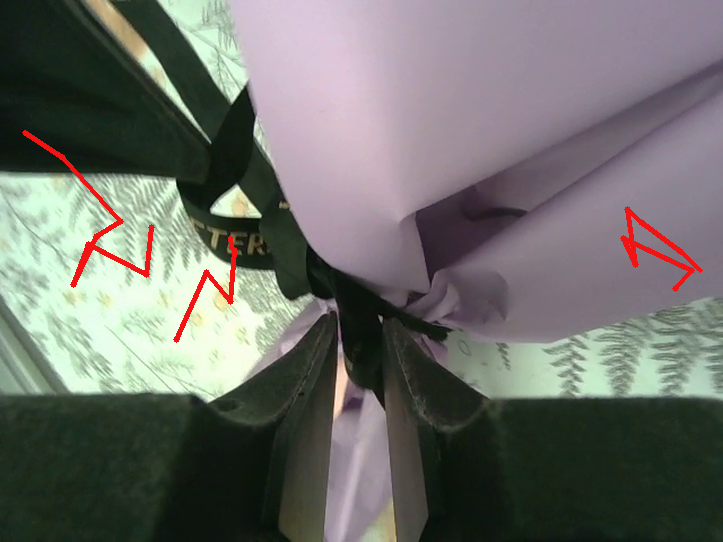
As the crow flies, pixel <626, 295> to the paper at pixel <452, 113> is 3.6 inches.
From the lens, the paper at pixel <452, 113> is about 4.2 inches away.
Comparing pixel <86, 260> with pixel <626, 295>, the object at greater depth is pixel <86, 260>.
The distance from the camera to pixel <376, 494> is 7.3 inches.
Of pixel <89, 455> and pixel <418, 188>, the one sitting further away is pixel <418, 188>.
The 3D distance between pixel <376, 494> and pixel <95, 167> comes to 6.7 inches.
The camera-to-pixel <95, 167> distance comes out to 6.5 inches.
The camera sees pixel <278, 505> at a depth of 2.5 inches.
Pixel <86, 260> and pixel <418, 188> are 12.2 inches apart.
